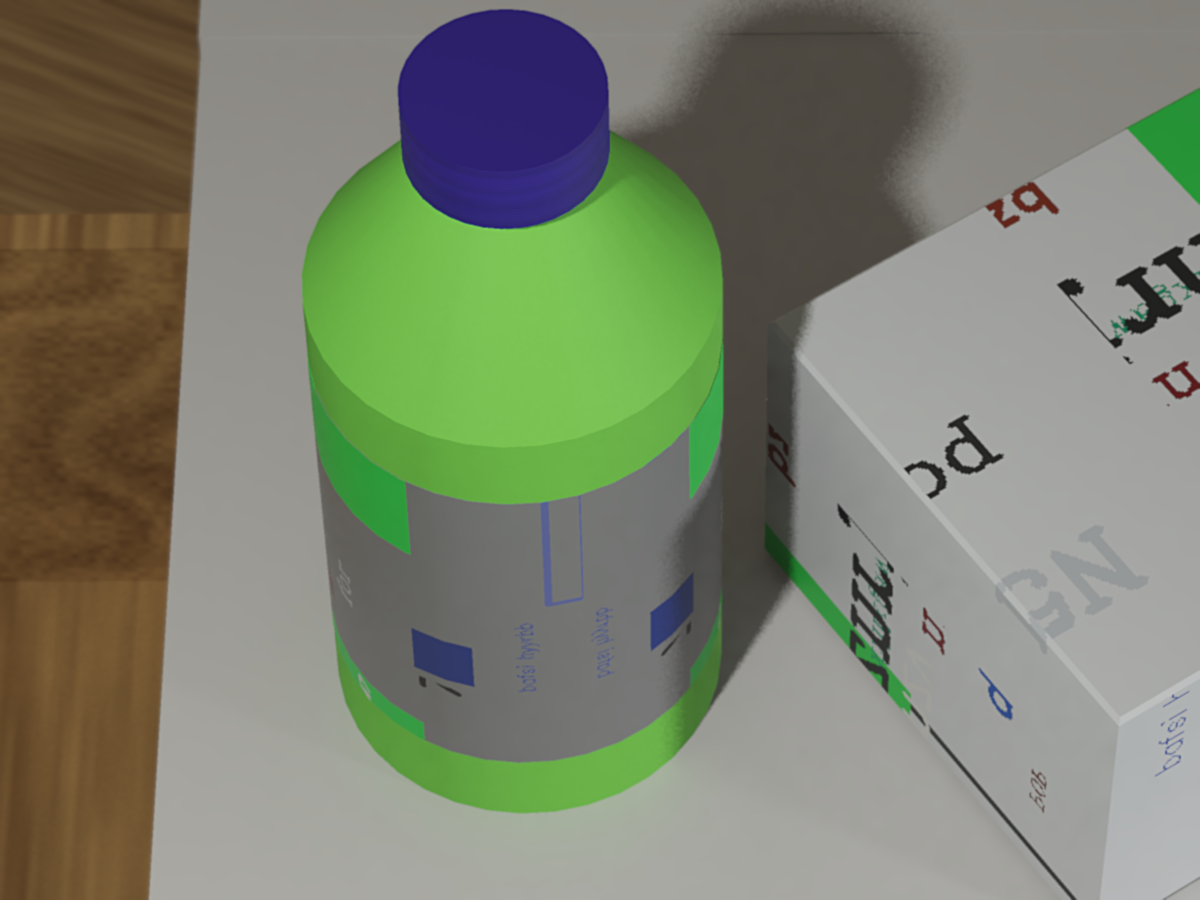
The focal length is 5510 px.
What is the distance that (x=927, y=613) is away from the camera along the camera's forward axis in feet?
2.809

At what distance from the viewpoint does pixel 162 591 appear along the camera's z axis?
1.079m

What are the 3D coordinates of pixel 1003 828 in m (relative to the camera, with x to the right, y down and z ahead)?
(0.064, 0.060, 0.872)

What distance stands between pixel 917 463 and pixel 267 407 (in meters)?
0.135

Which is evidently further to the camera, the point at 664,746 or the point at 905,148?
the point at 905,148

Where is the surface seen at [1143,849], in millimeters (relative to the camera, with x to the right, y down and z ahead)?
(84, 61, 847)

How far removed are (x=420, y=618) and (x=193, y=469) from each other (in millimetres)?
91

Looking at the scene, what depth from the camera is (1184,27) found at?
0.970 meters

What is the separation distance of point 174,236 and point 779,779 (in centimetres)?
18.2

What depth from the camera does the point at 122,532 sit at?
1.068 metres

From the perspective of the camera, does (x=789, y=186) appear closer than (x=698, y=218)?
No

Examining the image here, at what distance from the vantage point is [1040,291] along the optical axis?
85.8 centimetres

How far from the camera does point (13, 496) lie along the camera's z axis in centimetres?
105.8

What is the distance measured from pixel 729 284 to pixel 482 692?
11.8 cm

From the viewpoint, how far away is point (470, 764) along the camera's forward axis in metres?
0.868

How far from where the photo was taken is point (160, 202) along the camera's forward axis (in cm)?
134.6

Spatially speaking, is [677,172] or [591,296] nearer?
[591,296]
